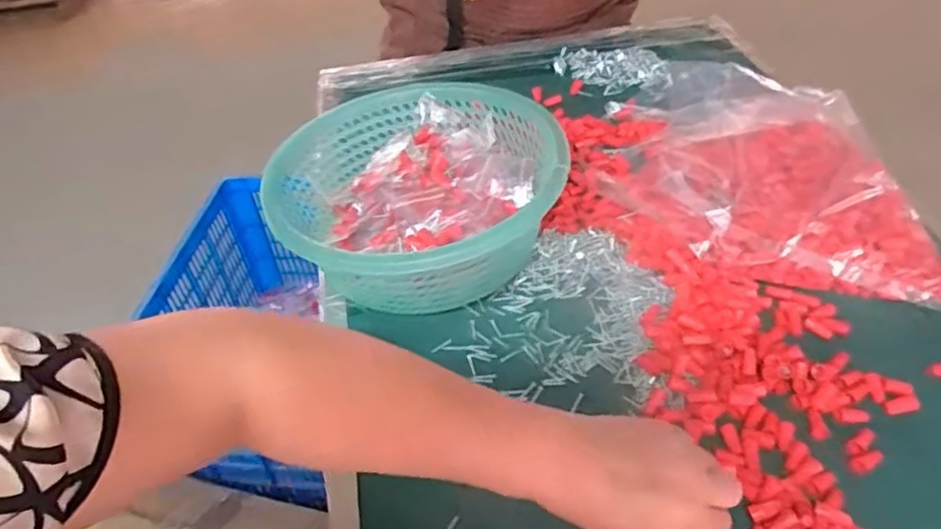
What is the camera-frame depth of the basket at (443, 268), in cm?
63.8
